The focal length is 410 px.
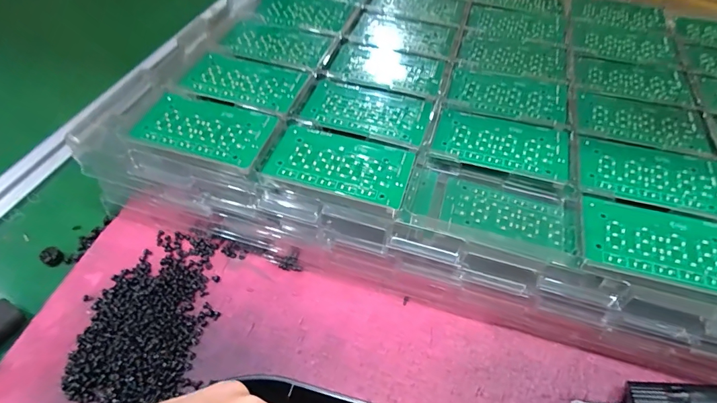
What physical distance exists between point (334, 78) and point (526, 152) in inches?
7.23

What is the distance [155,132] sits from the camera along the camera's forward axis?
1.070 ft

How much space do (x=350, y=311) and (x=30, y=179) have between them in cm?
33.2

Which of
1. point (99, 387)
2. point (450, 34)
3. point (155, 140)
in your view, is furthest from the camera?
point (450, 34)

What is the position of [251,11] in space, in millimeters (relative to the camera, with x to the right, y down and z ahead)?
(-118, -210, 458)

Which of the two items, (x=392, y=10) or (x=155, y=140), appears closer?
(x=155, y=140)

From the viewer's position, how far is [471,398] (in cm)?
28.0

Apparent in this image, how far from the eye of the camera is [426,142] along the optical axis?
13.46 inches

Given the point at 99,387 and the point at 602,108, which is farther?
the point at 602,108

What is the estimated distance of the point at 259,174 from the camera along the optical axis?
0.304 meters

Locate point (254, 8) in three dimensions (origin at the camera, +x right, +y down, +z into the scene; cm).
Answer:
(-11.5, -21.4, 45.9)

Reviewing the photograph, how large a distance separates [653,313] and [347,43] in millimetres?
346

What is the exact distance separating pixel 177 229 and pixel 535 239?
28.6cm

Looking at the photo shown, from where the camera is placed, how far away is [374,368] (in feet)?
0.953

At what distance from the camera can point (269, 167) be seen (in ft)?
1.017

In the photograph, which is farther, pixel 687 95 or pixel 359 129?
pixel 687 95

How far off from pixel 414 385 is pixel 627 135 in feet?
0.904

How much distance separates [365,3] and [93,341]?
0.428m

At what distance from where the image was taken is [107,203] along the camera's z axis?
1.179 ft

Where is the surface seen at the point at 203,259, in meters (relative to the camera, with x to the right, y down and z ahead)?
(-0.126, 0.047, 0.337)

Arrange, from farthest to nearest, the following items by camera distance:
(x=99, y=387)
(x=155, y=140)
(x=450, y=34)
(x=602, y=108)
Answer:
(x=450, y=34), (x=602, y=108), (x=155, y=140), (x=99, y=387)

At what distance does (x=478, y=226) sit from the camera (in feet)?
0.990

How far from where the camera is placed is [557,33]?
1.506 ft
